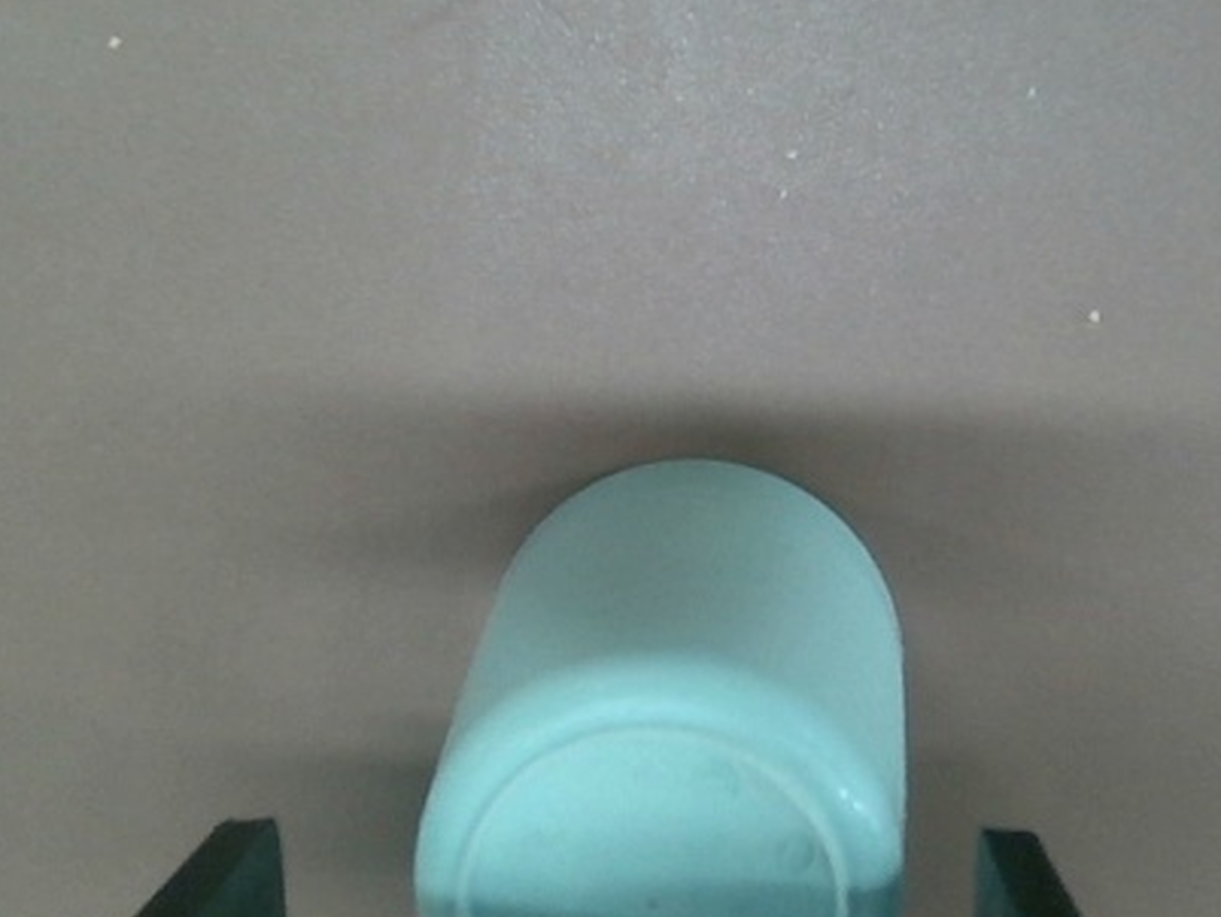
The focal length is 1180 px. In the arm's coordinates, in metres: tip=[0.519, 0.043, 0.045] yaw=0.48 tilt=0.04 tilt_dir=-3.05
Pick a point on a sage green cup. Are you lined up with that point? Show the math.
Sage green cup: at (666, 772)
Where the gripper would land: (640, 857)
Error right in the image ≈ 0.007 m
Error up in the image ≈ 0.026 m
Image right, in the arm's axes = (cos(yaw), sin(yaw)) = (cos(0.48), sin(0.48)) = (0.887, 0.462)
Image up, in the arm's axes = (-sin(yaw), cos(yaw)) = (-0.462, 0.887)
Move = error right × image right + error up × image up = 0.007 × (0.887, 0.462) + 0.026 × (-0.462, 0.887) = (-0.006, 0.026) m
Goal = tip + move = (0.519, 0.043) + (-0.006, 0.026) = (0.513, 0.069) m
Length of the move = √((-0.006)² + 0.026²) = 0.027 m
Lined up (within 0.02 m)? 0.027 ≥ 0.02, so no
